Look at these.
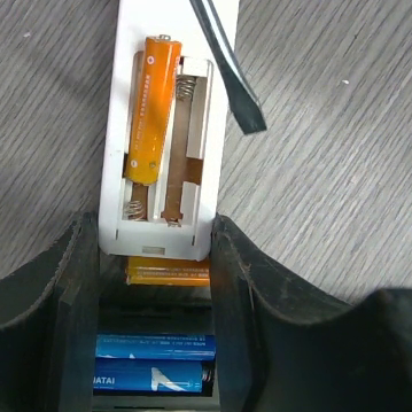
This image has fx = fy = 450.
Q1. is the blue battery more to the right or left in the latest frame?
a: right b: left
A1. b

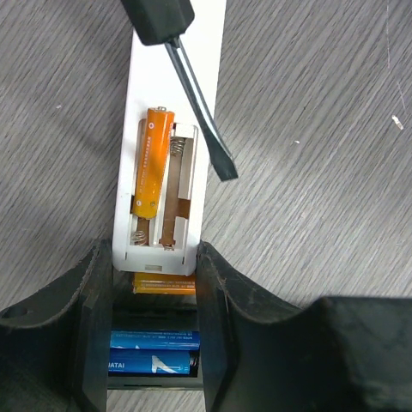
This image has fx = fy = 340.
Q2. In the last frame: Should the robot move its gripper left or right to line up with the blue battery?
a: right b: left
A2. b

